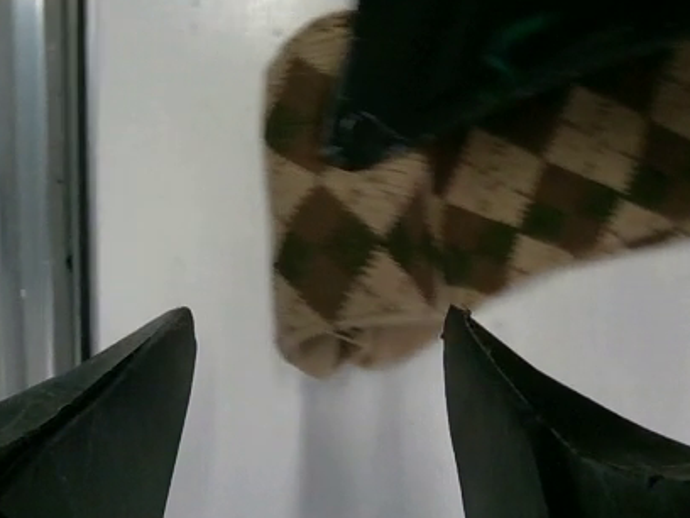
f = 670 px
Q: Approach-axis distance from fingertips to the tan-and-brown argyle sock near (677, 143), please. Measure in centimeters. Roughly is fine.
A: 7 centimeters
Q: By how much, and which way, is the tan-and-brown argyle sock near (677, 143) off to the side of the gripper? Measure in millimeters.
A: 104 millimeters to the right
